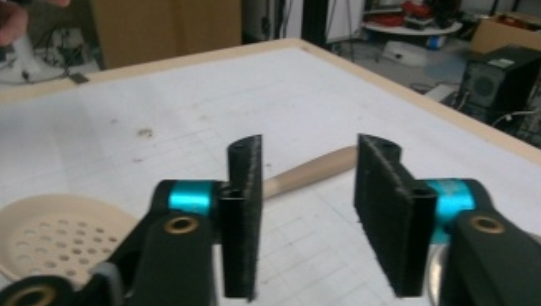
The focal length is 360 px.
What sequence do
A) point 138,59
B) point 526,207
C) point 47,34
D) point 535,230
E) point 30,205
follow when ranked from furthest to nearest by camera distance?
point 47,34, point 138,59, point 526,207, point 535,230, point 30,205

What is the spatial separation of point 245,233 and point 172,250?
20 mm

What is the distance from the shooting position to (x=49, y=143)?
15.77 inches

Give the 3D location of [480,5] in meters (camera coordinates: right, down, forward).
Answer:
(1.698, -1.193, 2.898)

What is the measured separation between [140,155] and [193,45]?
1745 millimetres

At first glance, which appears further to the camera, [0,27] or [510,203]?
[510,203]

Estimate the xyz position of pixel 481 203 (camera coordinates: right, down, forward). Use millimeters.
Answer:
(43, 10, 73)

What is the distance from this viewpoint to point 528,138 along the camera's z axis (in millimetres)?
1546

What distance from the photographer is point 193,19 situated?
1927mm

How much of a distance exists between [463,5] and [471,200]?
139.63 inches

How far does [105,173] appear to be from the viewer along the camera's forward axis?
35.9 cm

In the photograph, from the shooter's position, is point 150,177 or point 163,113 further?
point 163,113

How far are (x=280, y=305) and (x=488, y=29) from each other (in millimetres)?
2686

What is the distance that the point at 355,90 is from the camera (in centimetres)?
53.4

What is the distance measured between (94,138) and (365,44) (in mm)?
2722

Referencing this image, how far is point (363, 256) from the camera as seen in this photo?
27.6cm

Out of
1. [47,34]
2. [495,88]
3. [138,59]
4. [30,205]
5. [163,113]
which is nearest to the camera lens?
[30,205]

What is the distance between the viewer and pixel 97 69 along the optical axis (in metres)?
2.071

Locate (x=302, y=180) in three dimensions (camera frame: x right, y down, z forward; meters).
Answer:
(0.030, 0.026, 0.339)

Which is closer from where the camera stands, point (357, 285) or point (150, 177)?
point (357, 285)

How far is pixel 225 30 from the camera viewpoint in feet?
6.693

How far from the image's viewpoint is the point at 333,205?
325 mm

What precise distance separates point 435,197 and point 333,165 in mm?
287
